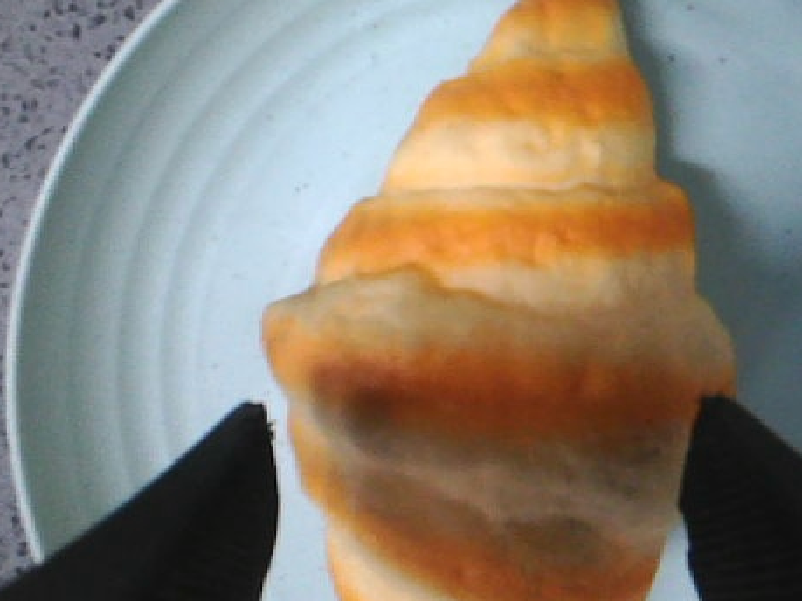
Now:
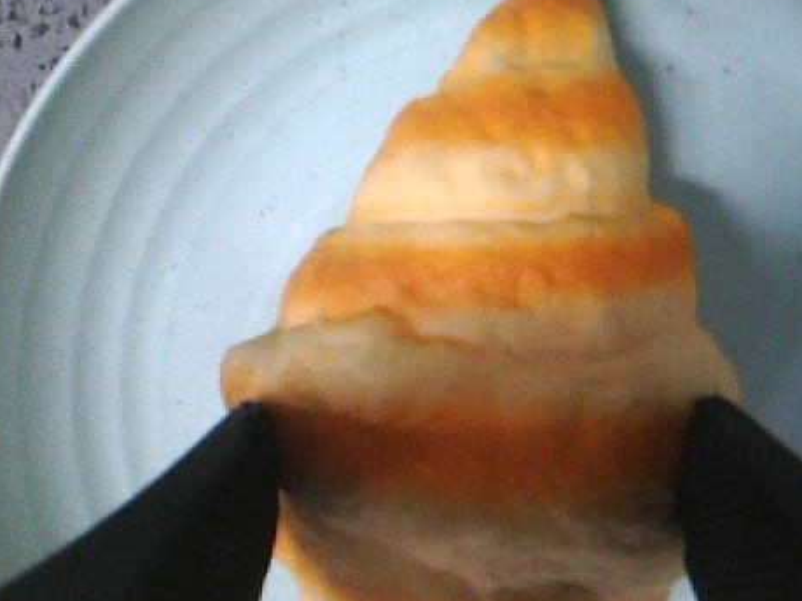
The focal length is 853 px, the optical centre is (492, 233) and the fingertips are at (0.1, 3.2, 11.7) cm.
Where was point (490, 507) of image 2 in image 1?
[504, 444]
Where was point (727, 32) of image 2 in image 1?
[724, 25]
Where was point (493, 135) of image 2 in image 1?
[515, 111]
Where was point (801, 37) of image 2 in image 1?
[789, 29]
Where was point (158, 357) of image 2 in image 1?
[197, 322]
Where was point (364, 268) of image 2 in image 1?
[396, 228]
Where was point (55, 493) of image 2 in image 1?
[99, 450]
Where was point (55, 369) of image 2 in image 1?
[102, 332]
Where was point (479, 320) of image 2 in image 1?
[499, 275]
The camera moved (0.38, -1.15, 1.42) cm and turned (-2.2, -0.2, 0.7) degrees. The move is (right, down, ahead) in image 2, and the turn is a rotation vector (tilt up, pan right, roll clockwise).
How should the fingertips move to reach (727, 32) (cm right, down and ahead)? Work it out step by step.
Same point in image 1: (724, 25)
Lens distortion: small
Corrected for the turn = (724, 25) rotated by (2.2, 0.2, -0.7) degrees = (727, -13)
Shift in y = -13 - 32 = -45 px
Pixels from centre = -13 - 233 = -246 px
Depth = (focal length * move down - pixels from centre * move ahead) / shift = (853 * (-1.15) - (-246) * 1.42) / (-45) = (-980.95 - (-349.32)) / (-45) = -631.63 / (-45) = 14.0 cm
Right of the camera = (x - centre x) * depth / focal length = (727 - 492) * 14.0 / 853 = 3.9 cm
Down from the camera = (y - centre y) * depth / focal length = (32 - 233) * 14.0 / 853 = -3.3 cm
From the fingertips = (right, down, depth) - fingertips = (3.9, -3.3, 14.0) - (0.1, 3.2, 11.7) = (3.8, -6.5, 2.3) cm
If I closed now, would that point be between the fingertips? no
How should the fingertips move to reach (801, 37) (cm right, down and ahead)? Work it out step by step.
Same point in image 1: (789, 29)
Lens distortion: small
Corrected for the turn = (789, 29) rotated by (2.2, 0.2, -0.7) degrees = (793, -10)
Shift in y = -10 - 37 = -47 px
Pixels from centre = -10 - 233 = -243 px
Depth = (focal length * move down - pixels from centre * move ahead) / shift = (853 * (-1.15) - (-243) * 1.42) / (-47) = (-980.95 - (-345.06)) / (-47) = -635.89 / (-47) = 13.5 cm
Right of the camera = (x - centre x) * depth / focal length = (801 - 492) * 13.5 / 853 = 4.9 cm
Down from the camera = (y - centre y) * depth / focal length = (37 - 233) * 13.5 / 853 = -3.1 cm
From the fingertips = (right, down, depth) - fingertips = (4.9, -3.1, 13.5) - (0.1, 3.2, 11.7) = (4.8, -6.3, 1.8) cm
If I closed now, would that point be between the fingertips? no
